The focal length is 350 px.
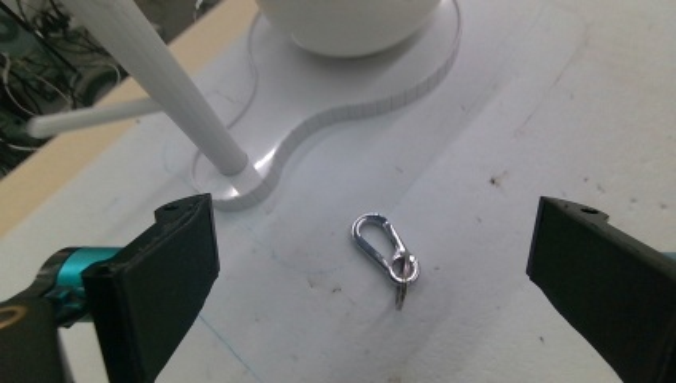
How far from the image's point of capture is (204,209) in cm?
8.5

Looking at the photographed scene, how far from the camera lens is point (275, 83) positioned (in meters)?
0.253

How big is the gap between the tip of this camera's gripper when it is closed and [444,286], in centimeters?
9.7

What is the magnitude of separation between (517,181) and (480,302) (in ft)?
0.254

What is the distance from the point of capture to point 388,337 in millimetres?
179

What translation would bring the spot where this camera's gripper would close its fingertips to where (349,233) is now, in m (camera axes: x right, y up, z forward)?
(-0.003, -0.018, 0.094)

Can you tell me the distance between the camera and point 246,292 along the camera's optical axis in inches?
7.84

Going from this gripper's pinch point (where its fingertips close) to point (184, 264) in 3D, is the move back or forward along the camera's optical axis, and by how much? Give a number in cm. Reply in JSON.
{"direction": "back", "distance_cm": 3.9}

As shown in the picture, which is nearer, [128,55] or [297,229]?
[128,55]

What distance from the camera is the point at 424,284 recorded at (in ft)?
0.617

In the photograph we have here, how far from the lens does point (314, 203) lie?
0.720ft

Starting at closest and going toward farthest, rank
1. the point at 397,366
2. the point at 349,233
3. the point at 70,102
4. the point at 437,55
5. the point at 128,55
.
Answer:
the point at 128,55 < the point at 397,366 < the point at 349,233 < the point at 437,55 < the point at 70,102

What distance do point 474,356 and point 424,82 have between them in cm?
17.2

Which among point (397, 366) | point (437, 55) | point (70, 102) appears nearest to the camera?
point (397, 366)

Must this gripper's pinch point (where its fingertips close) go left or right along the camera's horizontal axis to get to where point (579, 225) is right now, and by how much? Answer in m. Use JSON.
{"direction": "right", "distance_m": 0.043}

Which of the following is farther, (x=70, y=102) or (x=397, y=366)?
(x=70, y=102)

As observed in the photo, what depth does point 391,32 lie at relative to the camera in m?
0.211

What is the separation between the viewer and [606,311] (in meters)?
0.066

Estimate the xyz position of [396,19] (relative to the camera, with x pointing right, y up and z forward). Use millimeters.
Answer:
(34, 100, 200)

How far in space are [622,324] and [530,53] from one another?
0.798 ft

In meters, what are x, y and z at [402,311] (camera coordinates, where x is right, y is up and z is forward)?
(0.034, -0.064, 0.183)

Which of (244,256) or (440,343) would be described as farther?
(244,256)

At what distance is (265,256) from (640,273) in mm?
178

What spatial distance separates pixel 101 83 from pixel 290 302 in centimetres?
144.8

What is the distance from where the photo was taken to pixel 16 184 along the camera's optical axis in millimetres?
285

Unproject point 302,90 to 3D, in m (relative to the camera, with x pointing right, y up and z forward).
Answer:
(-0.026, 0.072, 0.246)

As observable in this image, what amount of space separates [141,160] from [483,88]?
0.253 m
